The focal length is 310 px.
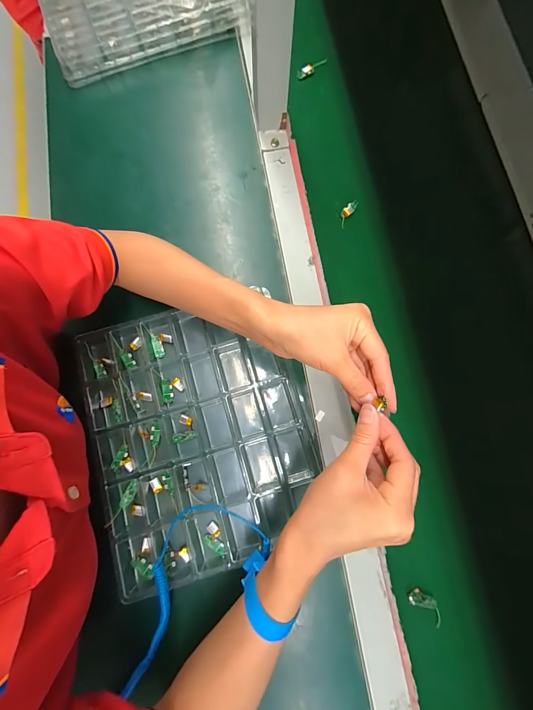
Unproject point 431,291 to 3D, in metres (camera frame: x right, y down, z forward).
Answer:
(0.328, -0.126, 0.624)

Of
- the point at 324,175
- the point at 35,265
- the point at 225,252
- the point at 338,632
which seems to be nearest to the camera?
the point at 35,265

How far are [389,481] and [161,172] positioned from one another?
0.476 metres

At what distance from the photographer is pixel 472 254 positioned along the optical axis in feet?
1.829

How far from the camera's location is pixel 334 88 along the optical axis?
0.502m

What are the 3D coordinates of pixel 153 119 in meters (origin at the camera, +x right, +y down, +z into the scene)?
(-0.166, -0.347, 0.464)

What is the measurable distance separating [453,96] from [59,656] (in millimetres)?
797

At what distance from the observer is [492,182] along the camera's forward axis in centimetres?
47.6

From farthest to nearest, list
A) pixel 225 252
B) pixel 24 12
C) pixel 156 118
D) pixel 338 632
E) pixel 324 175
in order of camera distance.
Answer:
pixel 24 12
pixel 324 175
pixel 156 118
pixel 225 252
pixel 338 632

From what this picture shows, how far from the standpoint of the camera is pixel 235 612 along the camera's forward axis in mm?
285

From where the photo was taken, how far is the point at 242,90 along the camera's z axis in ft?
1.578

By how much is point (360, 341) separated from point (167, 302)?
0.216 metres

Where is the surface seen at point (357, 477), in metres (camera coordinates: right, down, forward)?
(0.067, 0.091, 0.232)

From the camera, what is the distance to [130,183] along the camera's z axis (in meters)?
0.448

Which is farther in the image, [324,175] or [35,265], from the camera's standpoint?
[324,175]

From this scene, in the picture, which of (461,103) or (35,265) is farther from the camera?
(461,103)

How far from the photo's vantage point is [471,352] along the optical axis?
613mm

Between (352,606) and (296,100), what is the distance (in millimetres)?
687

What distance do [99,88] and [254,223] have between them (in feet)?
1.047

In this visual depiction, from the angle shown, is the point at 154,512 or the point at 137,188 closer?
the point at 154,512

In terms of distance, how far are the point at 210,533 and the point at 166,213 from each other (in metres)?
0.406

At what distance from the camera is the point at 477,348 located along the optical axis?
23.76 inches

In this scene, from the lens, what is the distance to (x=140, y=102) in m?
0.468
